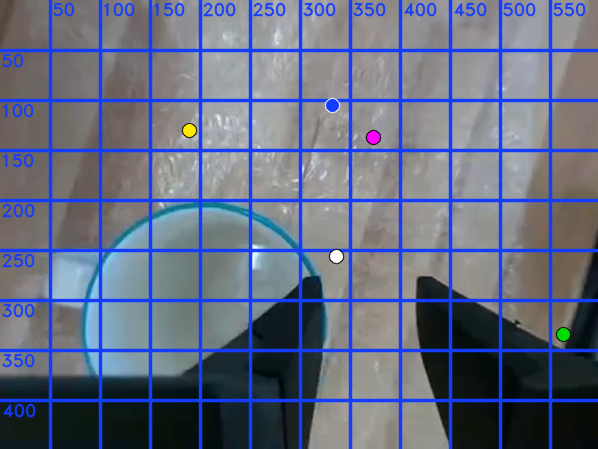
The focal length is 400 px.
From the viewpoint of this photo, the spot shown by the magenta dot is 9.7 inches away.
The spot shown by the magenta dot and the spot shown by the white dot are 3.0 inches apart.
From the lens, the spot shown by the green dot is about 9.3 inches away.
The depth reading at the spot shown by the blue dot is 9.8 inches.
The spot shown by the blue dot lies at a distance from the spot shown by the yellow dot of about 3.5 inches.
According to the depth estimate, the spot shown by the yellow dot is 10.1 inches from the camera.
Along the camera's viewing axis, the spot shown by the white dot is 9.8 inches out.
